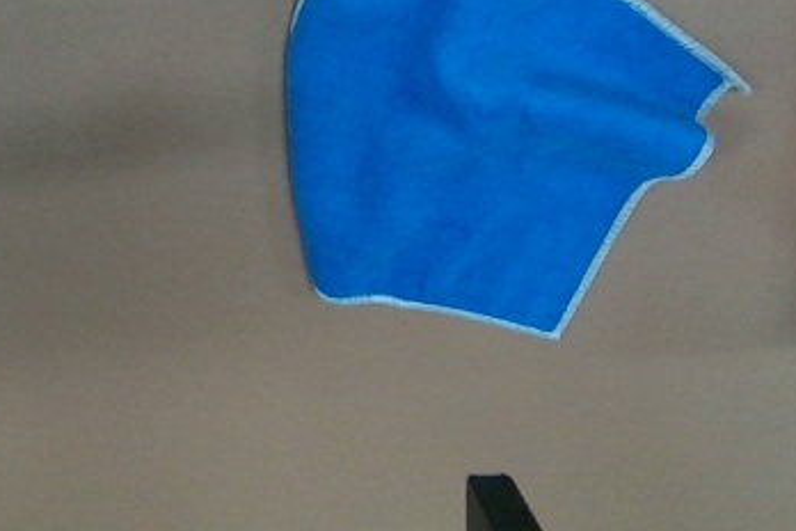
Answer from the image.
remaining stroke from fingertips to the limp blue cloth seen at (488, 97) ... 12 in
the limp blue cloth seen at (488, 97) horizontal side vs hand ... right
